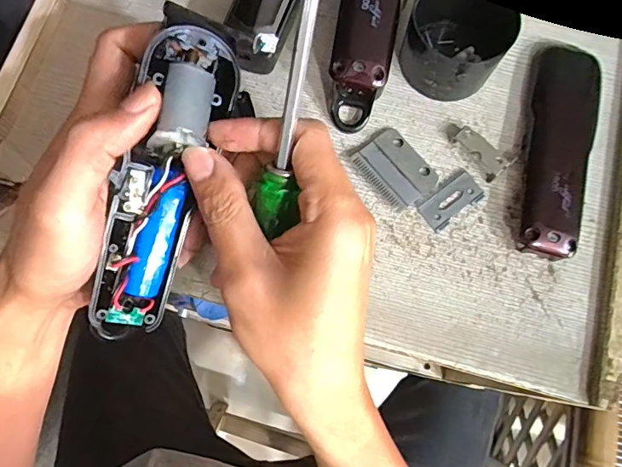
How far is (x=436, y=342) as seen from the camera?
0.889ft

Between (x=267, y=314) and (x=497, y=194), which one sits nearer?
(x=267, y=314)

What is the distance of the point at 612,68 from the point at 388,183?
0.557 feet

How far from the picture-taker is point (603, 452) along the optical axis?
671 mm

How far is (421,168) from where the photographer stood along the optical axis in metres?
0.294

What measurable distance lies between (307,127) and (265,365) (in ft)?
0.357

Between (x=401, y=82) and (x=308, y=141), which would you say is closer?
(x=308, y=141)

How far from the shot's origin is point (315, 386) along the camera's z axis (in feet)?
0.709

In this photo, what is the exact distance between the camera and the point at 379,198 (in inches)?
11.47

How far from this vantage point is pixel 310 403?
0.714 feet

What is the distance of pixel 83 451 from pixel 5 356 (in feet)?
1.337

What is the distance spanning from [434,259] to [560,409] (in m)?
0.674

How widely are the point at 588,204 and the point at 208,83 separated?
0.775ft

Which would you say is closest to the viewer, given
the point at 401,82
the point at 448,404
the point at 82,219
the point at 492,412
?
the point at 82,219

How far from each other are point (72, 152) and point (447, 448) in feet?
1.810

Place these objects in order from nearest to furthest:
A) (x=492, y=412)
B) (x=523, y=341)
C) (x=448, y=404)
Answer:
1. (x=523, y=341)
2. (x=448, y=404)
3. (x=492, y=412)

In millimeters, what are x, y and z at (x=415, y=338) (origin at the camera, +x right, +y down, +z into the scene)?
(60, 60, 272)

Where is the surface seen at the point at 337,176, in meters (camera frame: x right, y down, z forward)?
(0.012, -0.025, 0.207)

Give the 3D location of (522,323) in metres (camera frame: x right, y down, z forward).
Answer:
(0.122, 0.052, 0.273)

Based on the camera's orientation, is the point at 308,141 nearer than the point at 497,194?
Yes

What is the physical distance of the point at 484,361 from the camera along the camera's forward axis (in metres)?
0.269

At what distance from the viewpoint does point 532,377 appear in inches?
10.46

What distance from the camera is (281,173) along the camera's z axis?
0.217 meters
